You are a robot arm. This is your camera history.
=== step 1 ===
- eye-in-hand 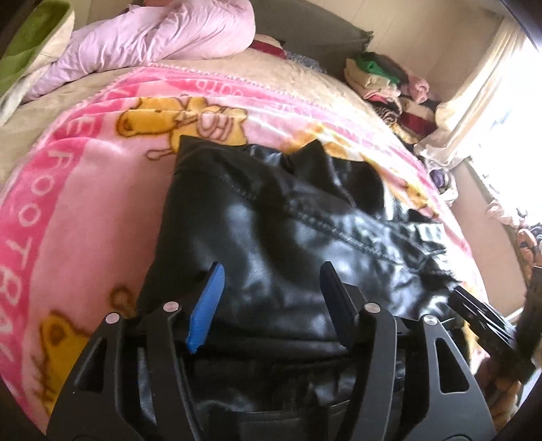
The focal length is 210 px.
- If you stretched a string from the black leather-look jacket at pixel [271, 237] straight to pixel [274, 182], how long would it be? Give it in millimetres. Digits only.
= 54
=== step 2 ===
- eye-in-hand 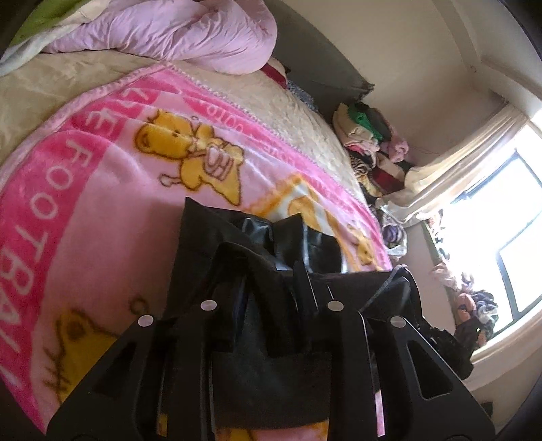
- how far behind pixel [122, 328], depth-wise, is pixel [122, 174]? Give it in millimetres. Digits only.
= 74
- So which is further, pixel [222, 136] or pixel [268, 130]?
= pixel [268, 130]
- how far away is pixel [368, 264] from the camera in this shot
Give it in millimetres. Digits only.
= 575
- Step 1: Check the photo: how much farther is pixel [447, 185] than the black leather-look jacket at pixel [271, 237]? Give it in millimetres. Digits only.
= 1056
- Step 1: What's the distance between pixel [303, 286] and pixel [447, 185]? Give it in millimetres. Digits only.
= 1789
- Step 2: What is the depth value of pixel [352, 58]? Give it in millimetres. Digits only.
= 1539
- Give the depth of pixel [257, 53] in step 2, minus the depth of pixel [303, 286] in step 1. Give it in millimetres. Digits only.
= 540
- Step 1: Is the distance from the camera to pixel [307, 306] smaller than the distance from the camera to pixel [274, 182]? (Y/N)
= Y
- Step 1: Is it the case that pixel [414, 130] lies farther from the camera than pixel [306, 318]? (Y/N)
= Y
